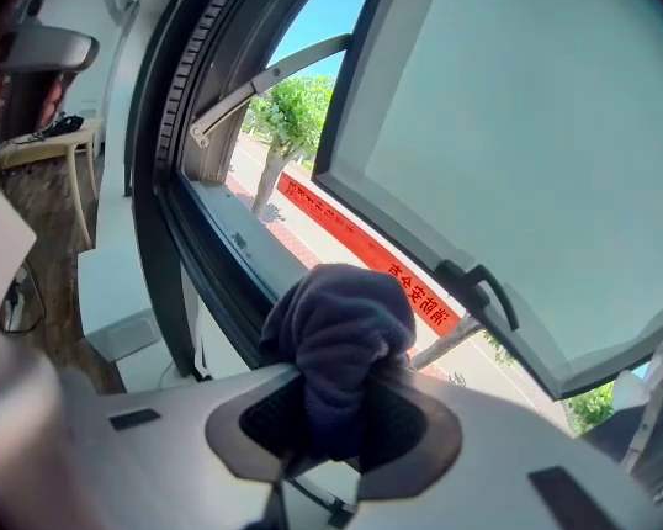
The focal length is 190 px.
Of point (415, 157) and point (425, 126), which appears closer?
point (425, 126)

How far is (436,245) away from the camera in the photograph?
329 mm

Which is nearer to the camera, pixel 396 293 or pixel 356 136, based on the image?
pixel 396 293

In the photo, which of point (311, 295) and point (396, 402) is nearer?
point (396, 402)

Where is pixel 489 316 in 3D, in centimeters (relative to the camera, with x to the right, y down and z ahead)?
(30.0, 9.7, 28.0)

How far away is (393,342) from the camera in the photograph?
8.6 cm

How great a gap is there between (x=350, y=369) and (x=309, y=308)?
0.036 metres

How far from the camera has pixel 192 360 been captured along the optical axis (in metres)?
0.575

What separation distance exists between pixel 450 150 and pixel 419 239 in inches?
6.78

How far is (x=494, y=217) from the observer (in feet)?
0.770

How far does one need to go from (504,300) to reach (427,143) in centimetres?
29.5

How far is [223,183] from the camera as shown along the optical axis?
0.979 ft

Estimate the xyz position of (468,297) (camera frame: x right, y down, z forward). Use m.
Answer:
(0.260, 0.061, 0.300)

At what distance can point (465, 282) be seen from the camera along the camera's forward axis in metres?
0.300

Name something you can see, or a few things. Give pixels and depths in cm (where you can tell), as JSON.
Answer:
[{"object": "window sash", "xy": [535, 150]}, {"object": "dark blue cloth", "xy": [341, 321], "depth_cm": 8.8}]

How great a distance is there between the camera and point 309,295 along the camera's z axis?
9.7 cm

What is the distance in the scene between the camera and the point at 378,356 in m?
0.083

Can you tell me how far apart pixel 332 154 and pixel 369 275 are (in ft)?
1.259
